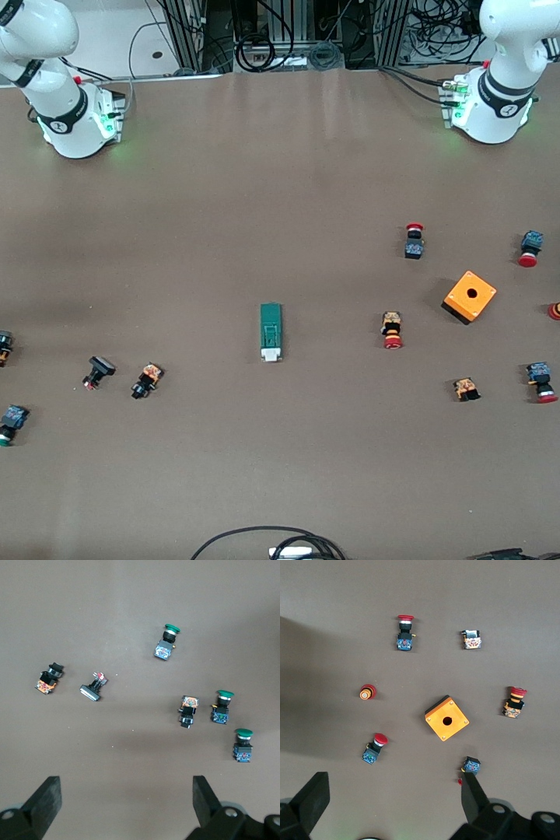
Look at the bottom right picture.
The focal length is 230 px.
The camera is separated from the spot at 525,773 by 628 millimetres.
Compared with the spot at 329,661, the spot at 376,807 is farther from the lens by 94 millimetres.
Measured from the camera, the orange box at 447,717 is 539 millimetres away.
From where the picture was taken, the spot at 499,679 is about 569 millimetres away.
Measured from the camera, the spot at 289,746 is 596 millimetres away.
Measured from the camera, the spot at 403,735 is 597 millimetres away.
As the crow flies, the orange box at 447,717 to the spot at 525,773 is 294 millimetres.
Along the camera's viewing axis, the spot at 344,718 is 583 millimetres out.
